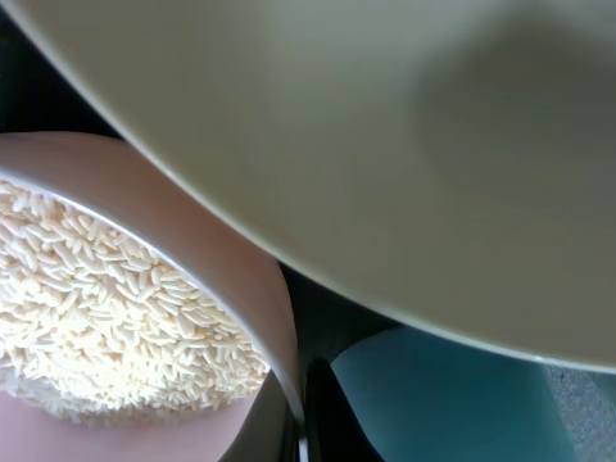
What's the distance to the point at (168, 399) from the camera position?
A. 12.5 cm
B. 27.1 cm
A.
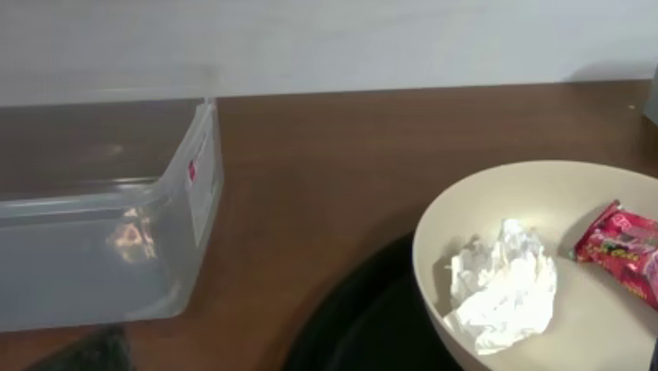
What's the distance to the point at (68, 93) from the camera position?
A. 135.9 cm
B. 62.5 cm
B.
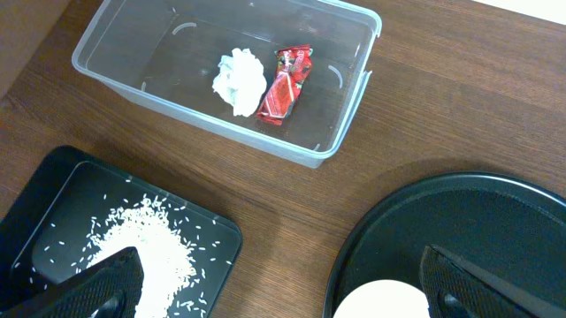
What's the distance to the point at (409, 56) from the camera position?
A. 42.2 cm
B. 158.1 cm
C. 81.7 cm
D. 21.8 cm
A.
